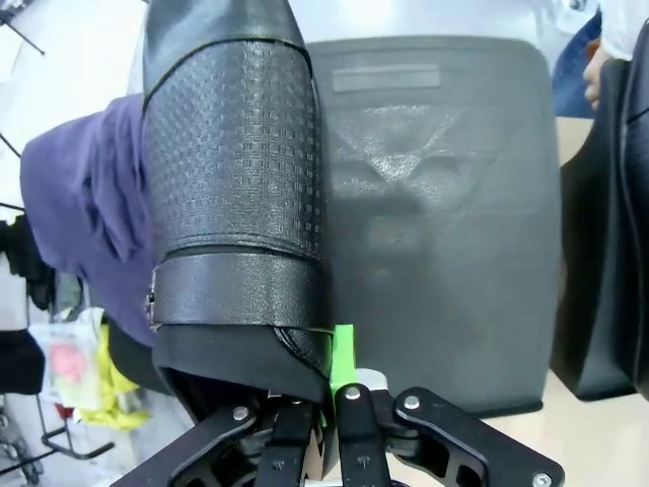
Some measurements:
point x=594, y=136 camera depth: 200 millimeters
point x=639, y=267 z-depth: 179 millimeters
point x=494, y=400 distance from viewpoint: 221 millimeters
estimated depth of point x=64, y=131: 530 millimeters
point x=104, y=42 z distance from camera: 1342 millimeters
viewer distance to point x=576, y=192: 235 millimeters
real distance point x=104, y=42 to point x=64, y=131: 1264 millimeters
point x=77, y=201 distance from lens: 554 millimeters
